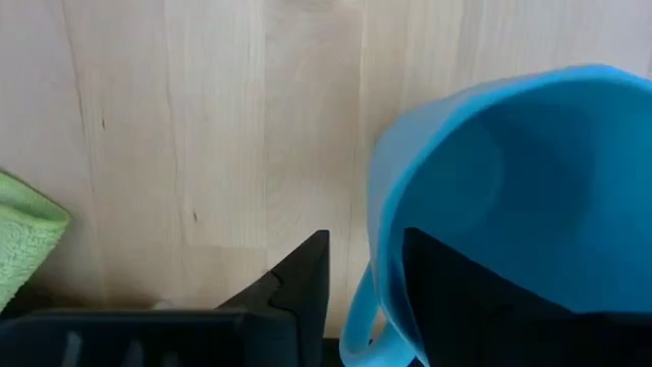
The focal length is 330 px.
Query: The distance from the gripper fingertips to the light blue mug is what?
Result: 0.091 m
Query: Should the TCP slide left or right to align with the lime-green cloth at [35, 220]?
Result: left
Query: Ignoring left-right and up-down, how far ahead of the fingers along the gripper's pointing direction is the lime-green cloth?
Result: 0.047 m
